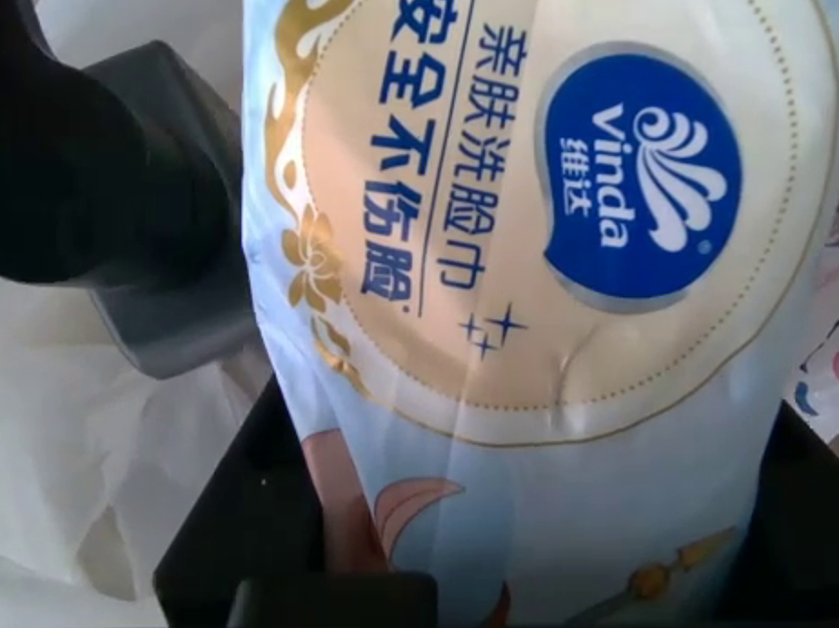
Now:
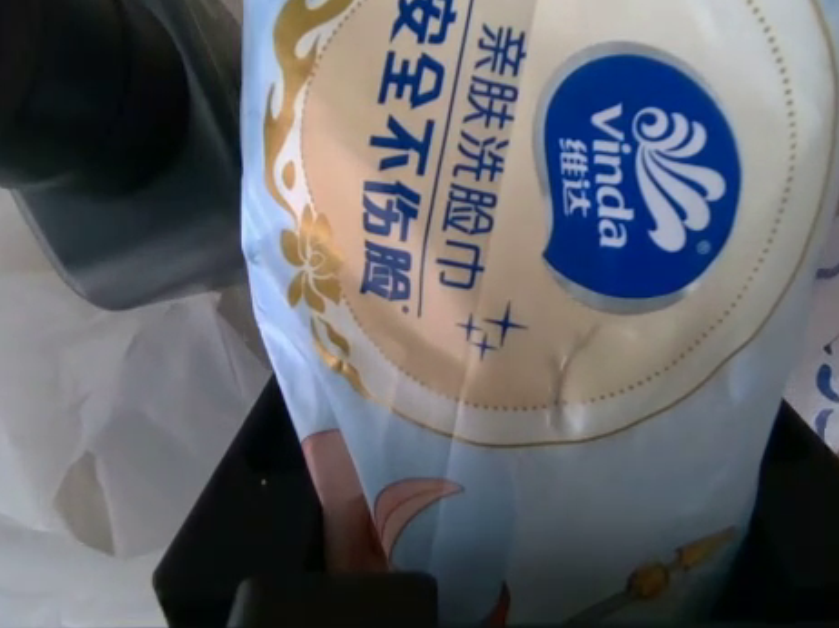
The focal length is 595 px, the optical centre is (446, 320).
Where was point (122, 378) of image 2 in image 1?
[141, 437]
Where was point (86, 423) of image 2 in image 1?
[108, 478]
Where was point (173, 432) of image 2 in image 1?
[185, 485]
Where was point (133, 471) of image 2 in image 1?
[149, 520]
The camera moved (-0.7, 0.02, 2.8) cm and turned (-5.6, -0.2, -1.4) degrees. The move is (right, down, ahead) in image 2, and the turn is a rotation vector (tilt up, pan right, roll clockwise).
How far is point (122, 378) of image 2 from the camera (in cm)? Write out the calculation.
Match in image 1: (141, 437)
Lens distortion: small
Without the rotation = (141, 437) rotated by (5.6, 0.2, 1.4) degrees = (146, 370)
Disparity in x = 146 - 122 = 24 px
Pixels from centre = 146 - 446 = -300 px
Depth = (focal length * move right - pixels from centre * move ahead) / disparity = (595 * (-0.7) - (-300) * 2.8) / 24 = (-416.5 - (-840)) / 24 = 423.5 / 24 = 17.6 cm
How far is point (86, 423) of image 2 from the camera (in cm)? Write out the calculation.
Match in image 1: (108, 478)
Lens distortion: small
Without the rotation = (108, 478) rotated by (5.6, 0.2, 1.4) degrees = (114, 409)
Disparity in x = 114 - 86 = 28 px
Pixels from centre = 114 - 446 = -332 px
Depth = (focal length * move right - pixels from centre * move ahead) / disparity = (595 * (-0.7) - (-332) * 2.8) / 28 = (-416.5 - (-929.6)) / 28 = 513.1 / 28 = 18.3 cm
